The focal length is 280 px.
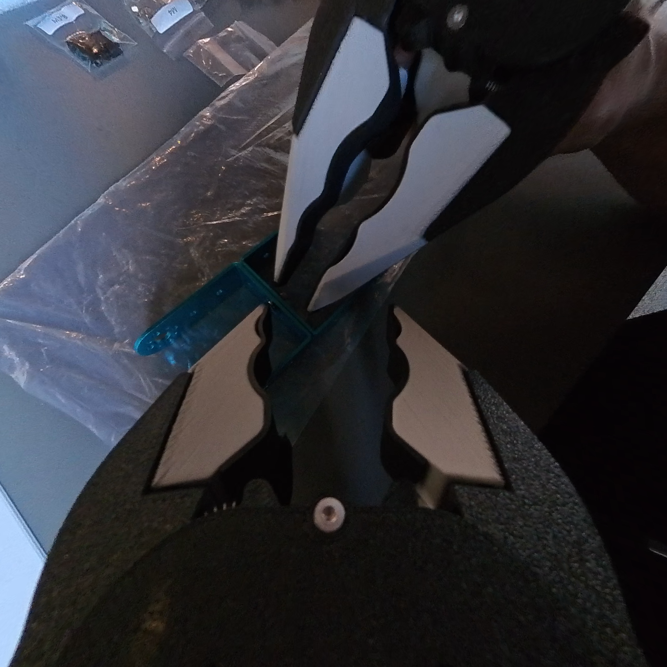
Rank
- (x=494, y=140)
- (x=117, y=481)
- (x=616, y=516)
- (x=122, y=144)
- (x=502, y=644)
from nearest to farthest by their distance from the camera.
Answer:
(x=502, y=644)
(x=117, y=481)
(x=494, y=140)
(x=616, y=516)
(x=122, y=144)

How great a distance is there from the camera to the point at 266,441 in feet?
0.231

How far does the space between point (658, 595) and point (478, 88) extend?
200 millimetres

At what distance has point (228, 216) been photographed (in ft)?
0.576

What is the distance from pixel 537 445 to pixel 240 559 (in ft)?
0.228

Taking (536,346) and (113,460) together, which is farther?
(536,346)

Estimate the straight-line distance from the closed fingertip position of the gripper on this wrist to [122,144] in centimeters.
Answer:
17.2

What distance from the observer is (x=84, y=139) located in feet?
0.573

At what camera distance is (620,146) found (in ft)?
0.573

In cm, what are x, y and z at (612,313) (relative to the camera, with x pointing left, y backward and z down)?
(-19.6, -19.7, -1.4)

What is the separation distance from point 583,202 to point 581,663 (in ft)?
0.931

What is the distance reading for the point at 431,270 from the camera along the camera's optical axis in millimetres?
186

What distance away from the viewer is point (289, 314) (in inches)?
5.54

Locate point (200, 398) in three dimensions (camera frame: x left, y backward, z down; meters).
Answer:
(0.038, -0.080, 0.019)

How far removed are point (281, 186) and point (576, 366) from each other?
0.745ft

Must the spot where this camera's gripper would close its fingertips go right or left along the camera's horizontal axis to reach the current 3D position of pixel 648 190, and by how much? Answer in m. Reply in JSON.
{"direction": "right", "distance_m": 0.218}

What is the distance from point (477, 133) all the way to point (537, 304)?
14.3 cm

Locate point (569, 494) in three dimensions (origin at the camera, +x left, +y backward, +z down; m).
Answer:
(-0.050, -0.059, 0.034)

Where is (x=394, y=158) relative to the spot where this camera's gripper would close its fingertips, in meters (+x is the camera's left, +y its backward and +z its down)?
(-0.044, -0.051, -0.113)

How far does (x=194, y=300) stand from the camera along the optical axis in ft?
0.454

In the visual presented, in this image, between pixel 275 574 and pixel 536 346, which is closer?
pixel 275 574

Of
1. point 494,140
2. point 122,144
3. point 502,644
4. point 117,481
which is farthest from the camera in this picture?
point 122,144

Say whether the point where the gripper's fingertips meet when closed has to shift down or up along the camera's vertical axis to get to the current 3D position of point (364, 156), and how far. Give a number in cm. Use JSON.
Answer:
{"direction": "up", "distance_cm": 7.2}

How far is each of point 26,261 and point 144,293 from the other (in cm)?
6.4

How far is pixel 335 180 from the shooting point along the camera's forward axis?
0.391ft

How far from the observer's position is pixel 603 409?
6.23 inches

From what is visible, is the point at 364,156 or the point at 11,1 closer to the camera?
the point at 364,156
